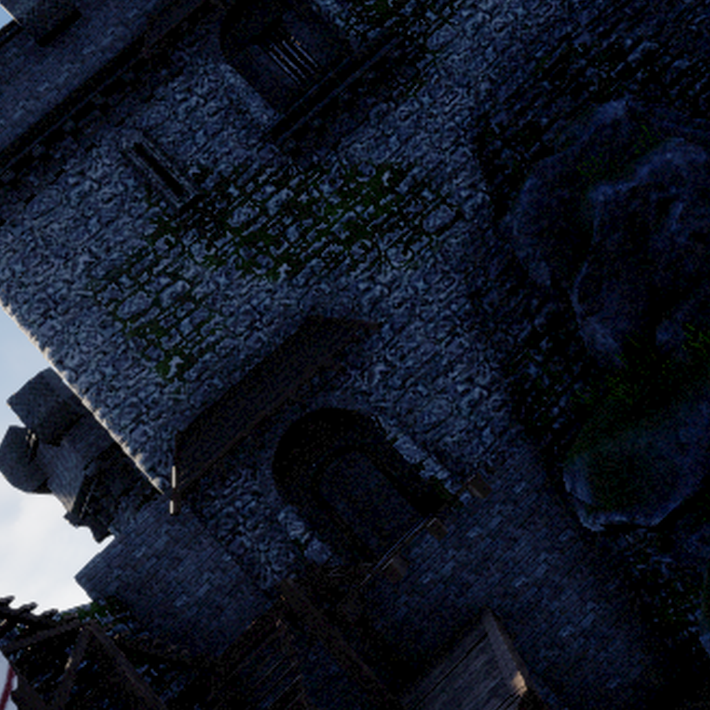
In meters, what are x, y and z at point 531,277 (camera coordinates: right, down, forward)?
(3.97, -1.71, 15.12)

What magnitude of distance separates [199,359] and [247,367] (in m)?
1.20

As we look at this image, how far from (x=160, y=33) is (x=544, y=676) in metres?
18.0

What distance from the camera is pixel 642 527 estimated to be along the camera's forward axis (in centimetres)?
1142

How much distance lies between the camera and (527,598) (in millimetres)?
15252

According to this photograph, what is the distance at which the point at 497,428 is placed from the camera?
53.1 feet

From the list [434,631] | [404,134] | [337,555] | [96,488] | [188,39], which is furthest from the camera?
[96,488]

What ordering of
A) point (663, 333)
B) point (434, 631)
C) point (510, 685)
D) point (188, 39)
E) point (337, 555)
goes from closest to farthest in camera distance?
point (510, 685) → point (663, 333) → point (434, 631) → point (337, 555) → point (188, 39)

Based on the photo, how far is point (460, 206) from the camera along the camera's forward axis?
1741 cm

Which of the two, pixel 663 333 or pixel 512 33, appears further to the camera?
pixel 512 33

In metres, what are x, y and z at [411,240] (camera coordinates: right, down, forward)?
(1.47, -2.84, 17.38)

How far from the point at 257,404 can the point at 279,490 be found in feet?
7.15

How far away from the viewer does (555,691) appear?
14.8 metres

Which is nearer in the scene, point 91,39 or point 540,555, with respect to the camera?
point 540,555

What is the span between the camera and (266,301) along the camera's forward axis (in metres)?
17.5

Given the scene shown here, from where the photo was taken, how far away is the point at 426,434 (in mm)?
16375

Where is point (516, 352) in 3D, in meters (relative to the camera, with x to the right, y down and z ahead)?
(3.91, -0.03, 16.21)

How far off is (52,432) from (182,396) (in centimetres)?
682

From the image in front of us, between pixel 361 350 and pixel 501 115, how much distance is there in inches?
275

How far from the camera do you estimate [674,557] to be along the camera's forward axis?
12635 millimetres

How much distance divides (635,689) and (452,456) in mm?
6569

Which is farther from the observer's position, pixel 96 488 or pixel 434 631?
pixel 96 488

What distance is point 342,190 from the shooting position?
58.5 ft
